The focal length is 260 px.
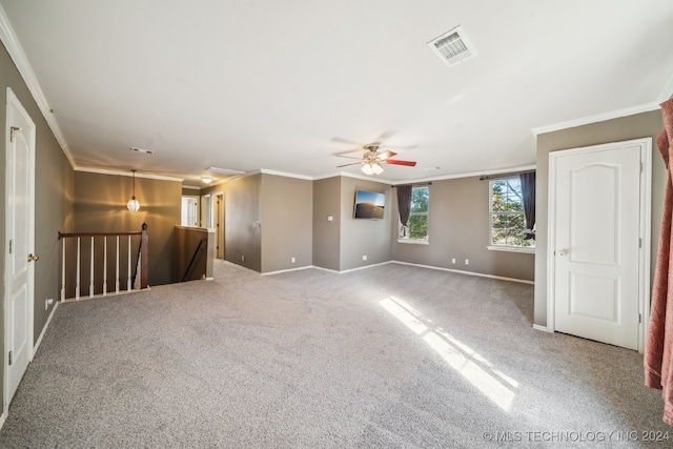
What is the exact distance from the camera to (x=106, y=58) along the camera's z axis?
6.05 feet

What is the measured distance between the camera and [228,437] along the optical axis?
151 cm

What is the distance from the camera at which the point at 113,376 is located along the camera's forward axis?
2062mm

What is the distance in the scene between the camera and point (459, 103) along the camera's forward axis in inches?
97.4

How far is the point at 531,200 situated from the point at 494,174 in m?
0.91

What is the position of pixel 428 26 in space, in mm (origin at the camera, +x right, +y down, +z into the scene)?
(536, -1152, 1511)

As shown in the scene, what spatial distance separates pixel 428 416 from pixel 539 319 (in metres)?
2.29

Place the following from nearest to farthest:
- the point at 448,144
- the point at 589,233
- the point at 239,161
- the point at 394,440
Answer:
the point at 394,440 < the point at 589,233 < the point at 448,144 < the point at 239,161

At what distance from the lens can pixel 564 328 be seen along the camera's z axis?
115 inches

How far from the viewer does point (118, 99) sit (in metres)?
2.46

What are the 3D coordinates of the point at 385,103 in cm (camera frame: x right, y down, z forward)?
(47, -117, 251)

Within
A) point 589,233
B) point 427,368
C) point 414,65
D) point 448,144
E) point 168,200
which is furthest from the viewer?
point 168,200

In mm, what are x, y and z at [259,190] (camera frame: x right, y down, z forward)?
(-1769, -770, 5934)

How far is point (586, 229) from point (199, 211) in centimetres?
981

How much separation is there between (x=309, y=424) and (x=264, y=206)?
15.8ft

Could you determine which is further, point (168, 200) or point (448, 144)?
point (168, 200)

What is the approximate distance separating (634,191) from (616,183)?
6.0 inches

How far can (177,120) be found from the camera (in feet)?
9.72

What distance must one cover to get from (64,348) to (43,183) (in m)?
1.73

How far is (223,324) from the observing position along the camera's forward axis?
10.2 feet

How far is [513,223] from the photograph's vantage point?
5.64 metres

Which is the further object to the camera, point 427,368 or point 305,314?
point 305,314

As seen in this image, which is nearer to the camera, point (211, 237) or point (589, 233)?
point (589, 233)
